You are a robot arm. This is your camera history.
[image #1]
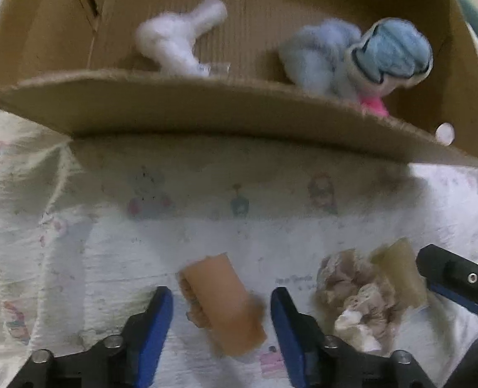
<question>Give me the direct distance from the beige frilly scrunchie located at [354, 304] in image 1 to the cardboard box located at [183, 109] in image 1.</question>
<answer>Around 5 inches.</answer>
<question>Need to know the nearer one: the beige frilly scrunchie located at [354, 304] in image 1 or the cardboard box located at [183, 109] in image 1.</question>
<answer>The cardboard box is closer.</answer>
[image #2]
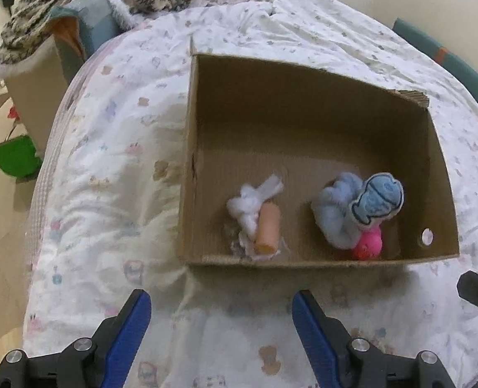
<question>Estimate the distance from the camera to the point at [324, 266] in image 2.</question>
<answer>About 7 inches from the camera.</answer>
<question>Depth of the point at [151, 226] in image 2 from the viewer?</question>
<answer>The point at [151, 226] in image 2 sits about 10 inches away.</answer>
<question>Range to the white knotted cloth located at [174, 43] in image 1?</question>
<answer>5 inches.</answer>
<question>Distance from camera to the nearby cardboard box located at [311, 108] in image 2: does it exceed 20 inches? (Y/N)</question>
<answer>N</answer>
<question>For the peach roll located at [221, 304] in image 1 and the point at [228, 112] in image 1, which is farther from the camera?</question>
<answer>The peach roll located at [221, 304] in image 1 is the farther one.</answer>
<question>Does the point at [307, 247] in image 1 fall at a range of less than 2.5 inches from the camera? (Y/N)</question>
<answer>N</answer>
